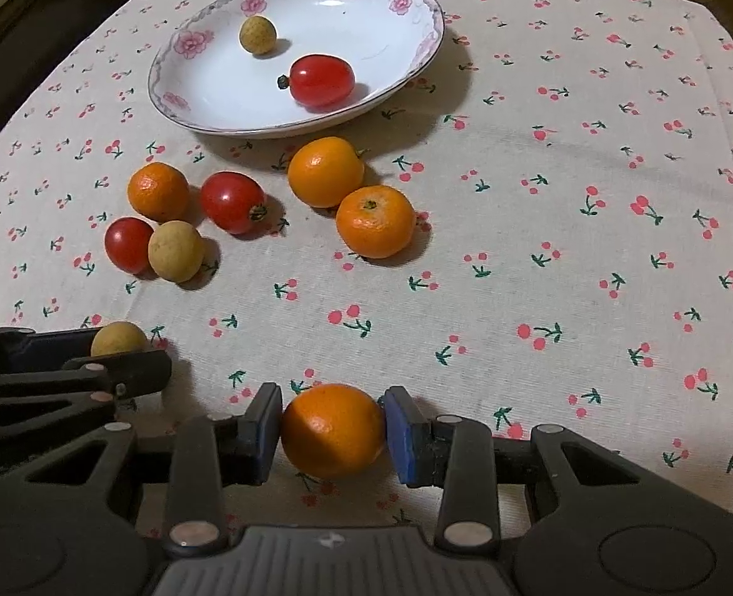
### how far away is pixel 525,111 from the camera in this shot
23.6 centimeters.

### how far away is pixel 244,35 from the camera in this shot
26.3 centimeters.

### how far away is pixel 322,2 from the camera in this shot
29.2 centimeters.

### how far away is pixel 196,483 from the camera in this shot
6.8 centimeters.

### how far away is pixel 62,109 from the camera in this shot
30.1 centimeters.

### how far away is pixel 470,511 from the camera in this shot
6.5 centimeters.

